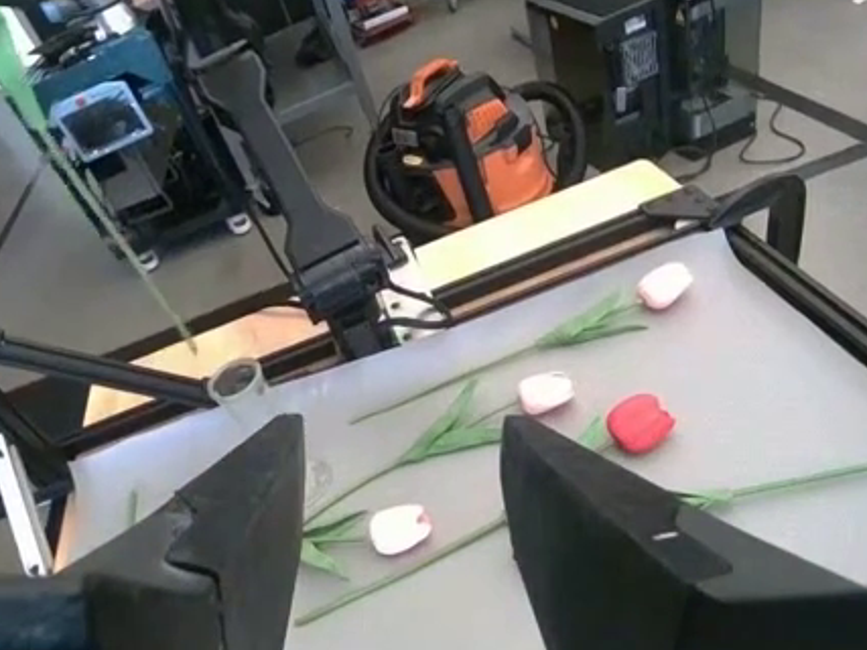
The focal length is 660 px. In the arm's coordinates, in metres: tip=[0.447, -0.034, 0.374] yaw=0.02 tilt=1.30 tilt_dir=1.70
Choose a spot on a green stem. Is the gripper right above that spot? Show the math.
Green stem: at (305, 618)
Where the gripper would land: below the image
Error right in the image: about -0.186 m
Error up in the image: about 0.186 m
Image right, in the arm's axes = (cos(yaw), sin(yaw)) = (cos(0.02), sin(0.02)) = (1.000, 0.020)
Image up, in the arm's axes = (-sin(yaw), cos(yaw)) = (-0.020, 1.000)
Move = error right * image right + error up * image up = -0.186 * (1.000, 0.020) + 0.186 * (-0.020, 1.000) = (-0.190, 0.182) m
Target = tip + move = (0.447, -0.034) + (-0.190, 0.182) = (0.257, 0.148) m
Length of the move = sqrt((-0.190)^2 + 0.182^2) = 0.263 m
Lined up (within 0.02 m)? 0.263 >= 0.02, so no
